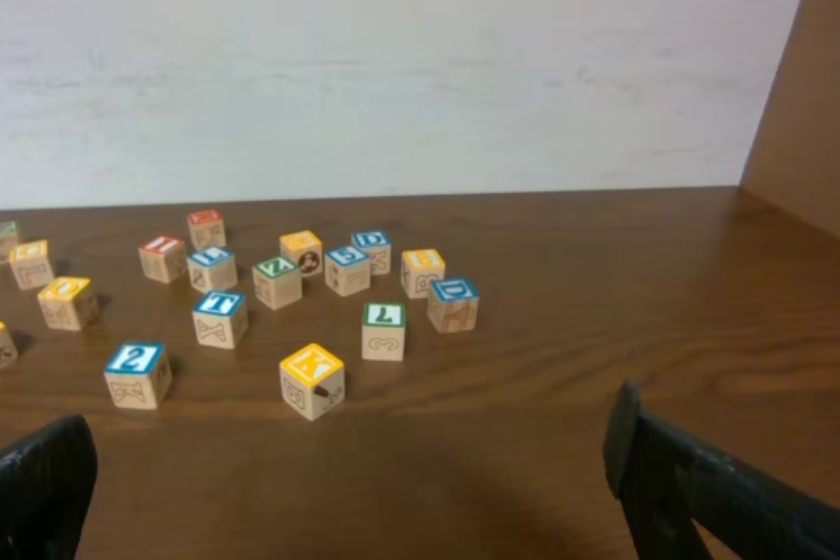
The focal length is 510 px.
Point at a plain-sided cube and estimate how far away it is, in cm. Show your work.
Location: (311, 369)
Endpoints: (296, 353), (330, 408)
Apparent size = √((330 - 296)² + (408 - 353)²) = 65 px
Actual size ≈ 4.0 cm
Depth = focal length · actual size / apparent size = 510 · 4.0 / 65 = 31.4 cm
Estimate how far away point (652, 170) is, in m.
0.635
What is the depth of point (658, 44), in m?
0.560
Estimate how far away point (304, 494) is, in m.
0.274
